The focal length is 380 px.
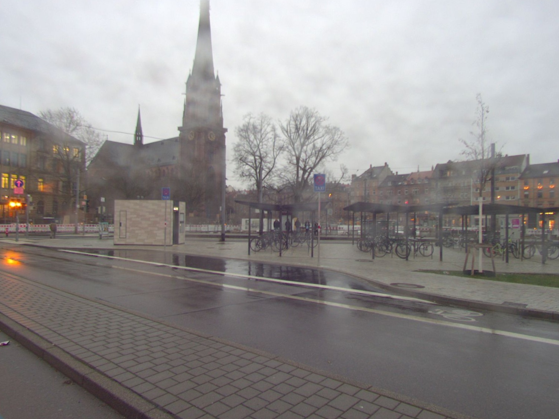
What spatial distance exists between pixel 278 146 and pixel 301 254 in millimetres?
42891

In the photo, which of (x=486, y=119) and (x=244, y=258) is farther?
(x=244, y=258)

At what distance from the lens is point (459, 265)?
15.9m

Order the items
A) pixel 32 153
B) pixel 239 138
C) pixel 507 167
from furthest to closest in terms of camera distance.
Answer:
pixel 32 153
pixel 239 138
pixel 507 167

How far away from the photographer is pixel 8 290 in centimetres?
709

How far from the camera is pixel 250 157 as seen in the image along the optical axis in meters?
65.6

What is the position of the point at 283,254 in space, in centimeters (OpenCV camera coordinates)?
(20, 224, 1955)

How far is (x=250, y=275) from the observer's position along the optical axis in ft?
58.2

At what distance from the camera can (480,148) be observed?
13.1 meters

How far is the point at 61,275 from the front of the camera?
1022 centimetres

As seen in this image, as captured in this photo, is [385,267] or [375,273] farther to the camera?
[385,267]

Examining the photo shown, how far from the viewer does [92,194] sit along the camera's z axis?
63.6 metres

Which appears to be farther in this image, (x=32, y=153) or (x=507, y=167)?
(x=32, y=153)

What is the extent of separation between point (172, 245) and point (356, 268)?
44.7ft

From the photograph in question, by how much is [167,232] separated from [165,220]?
3524 mm

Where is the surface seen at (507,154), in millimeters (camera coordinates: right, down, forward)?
(7016, -1647, 11766)

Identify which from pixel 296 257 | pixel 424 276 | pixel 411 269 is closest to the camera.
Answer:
pixel 424 276

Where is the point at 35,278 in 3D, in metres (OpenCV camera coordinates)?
(-6.15, 1.69, 9.35)

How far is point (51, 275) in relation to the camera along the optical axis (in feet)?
33.2

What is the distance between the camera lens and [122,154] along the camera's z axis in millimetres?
73802

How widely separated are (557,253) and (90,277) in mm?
19662

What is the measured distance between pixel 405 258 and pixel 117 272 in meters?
16.9

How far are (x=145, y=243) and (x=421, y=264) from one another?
15978 mm
